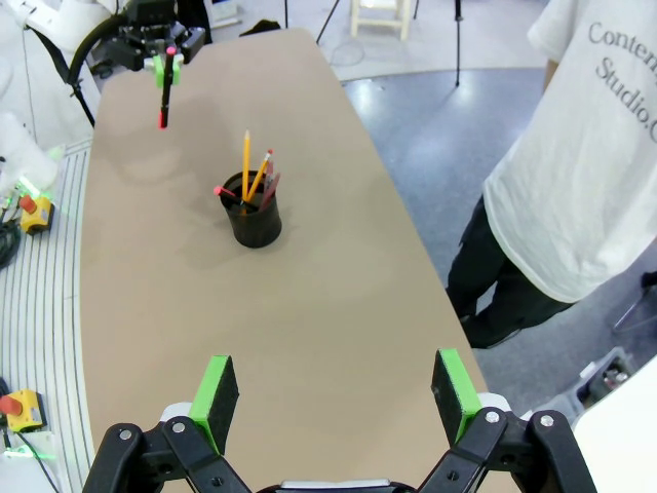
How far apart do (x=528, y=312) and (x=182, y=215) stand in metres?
0.781

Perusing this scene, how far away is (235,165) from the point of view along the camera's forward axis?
2.231ft

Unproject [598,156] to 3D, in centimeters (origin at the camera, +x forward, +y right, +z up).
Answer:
(44.3, 40.5, 14.7)

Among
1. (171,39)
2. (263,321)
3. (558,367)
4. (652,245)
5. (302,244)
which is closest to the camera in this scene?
(171,39)

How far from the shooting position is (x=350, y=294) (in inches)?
22.17

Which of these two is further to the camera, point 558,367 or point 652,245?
point 652,245

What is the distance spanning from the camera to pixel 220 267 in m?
0.581

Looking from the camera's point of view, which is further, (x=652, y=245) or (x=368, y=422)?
(x=652, y=245)

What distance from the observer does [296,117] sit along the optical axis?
0.745 metres

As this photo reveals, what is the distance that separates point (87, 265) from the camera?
1.893 ft

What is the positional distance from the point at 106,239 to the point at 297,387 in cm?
43.6

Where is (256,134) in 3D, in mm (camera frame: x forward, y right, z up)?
(721, -148, 244)

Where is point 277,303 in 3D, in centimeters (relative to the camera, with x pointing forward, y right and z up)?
(55.5, -7.7, -7.4)

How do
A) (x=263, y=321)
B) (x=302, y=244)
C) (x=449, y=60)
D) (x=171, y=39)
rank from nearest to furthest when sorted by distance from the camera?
(x=171, y=39) < (x=263, y=321) < (x=302, y=244) < (x=449, y=60)

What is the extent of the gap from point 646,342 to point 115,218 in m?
2.293

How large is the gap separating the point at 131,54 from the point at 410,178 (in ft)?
5.510

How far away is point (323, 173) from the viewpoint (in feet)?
2.205

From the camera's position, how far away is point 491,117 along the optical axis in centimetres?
216.0

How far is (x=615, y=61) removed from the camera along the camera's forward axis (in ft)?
1.140

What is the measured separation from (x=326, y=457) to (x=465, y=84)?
2.567 m

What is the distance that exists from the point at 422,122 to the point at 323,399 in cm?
198.3

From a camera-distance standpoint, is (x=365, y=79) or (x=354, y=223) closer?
(x=354, y=223)

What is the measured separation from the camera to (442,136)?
2.057 m
